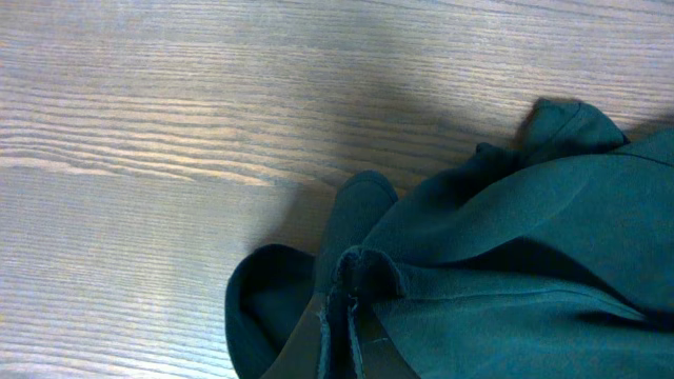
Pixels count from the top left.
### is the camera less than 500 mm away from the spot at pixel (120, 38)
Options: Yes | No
Yes

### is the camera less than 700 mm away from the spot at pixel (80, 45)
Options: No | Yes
Yes

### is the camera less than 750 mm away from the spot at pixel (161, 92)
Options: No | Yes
Yes

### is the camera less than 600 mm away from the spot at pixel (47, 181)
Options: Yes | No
Yes

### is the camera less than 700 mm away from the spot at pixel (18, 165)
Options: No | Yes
Yes

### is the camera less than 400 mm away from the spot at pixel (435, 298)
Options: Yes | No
Yes

